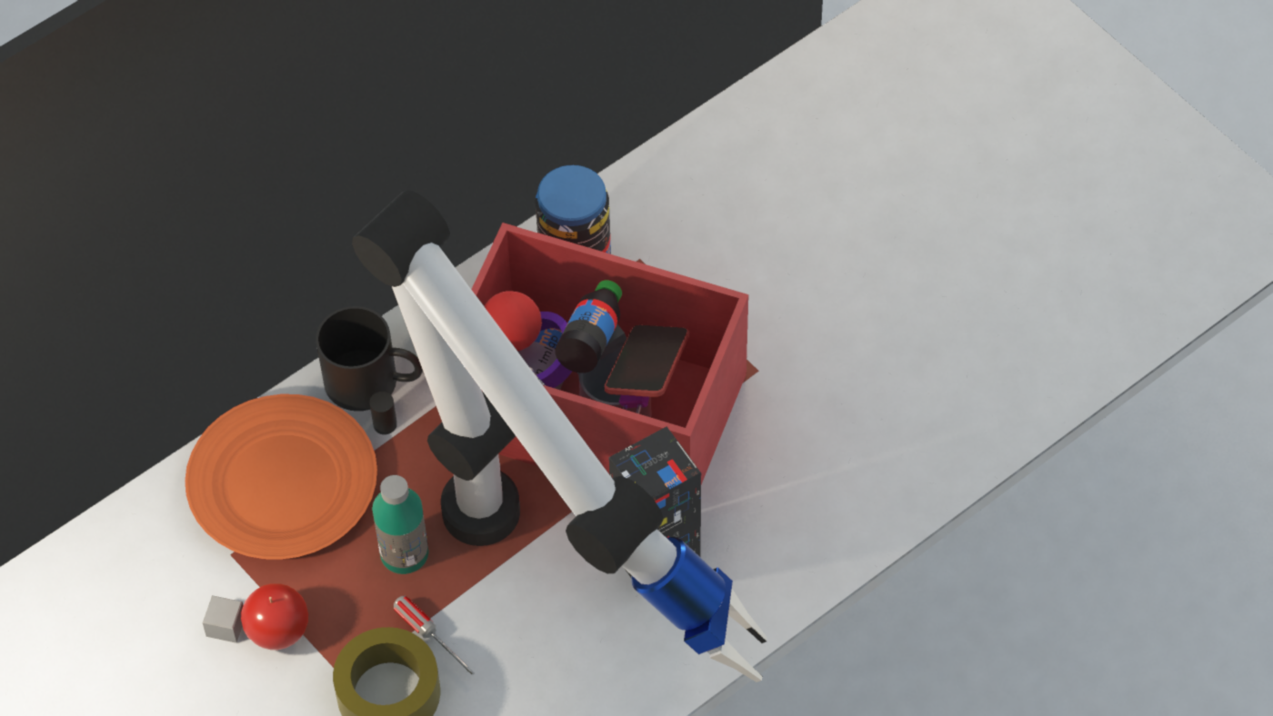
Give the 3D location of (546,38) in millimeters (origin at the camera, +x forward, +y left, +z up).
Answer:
(4110, 119, 425)

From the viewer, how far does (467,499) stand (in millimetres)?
3478

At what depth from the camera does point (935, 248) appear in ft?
12.29

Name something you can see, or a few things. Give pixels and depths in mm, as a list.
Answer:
- screwdriver [422, 623]: 3453 mm
- bottle [589, 328]: 3472 mm

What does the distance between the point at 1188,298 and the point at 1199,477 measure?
0.94 m

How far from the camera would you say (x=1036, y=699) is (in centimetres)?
439.5

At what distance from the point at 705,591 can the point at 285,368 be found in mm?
1213

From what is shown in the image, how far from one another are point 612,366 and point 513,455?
0.509 ft

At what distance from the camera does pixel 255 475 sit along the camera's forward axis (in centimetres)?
358.0

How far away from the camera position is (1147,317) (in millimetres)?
3687

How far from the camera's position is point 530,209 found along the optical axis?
4390 millimetres

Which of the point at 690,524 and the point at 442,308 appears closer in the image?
the point at 442,308

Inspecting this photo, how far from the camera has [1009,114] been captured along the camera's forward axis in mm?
3854

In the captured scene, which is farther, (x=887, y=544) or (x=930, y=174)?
(x=930, y=174)

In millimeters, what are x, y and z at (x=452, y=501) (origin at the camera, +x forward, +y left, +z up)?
(3523, 210, -163)

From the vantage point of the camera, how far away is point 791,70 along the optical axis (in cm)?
389.6

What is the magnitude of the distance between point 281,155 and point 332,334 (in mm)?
361
